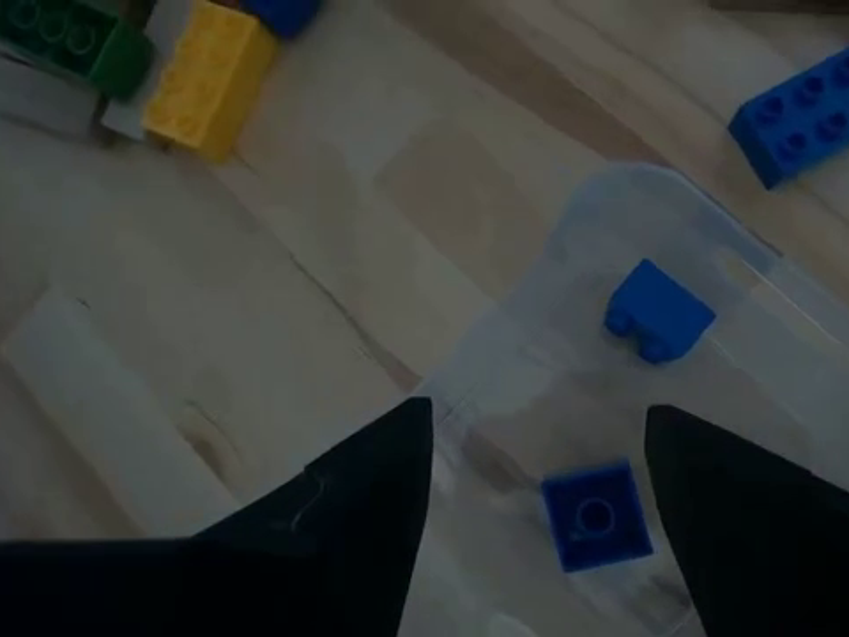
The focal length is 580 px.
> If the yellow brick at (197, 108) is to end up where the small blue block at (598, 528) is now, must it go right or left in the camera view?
right
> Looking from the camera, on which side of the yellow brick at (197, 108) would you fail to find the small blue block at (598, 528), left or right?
left
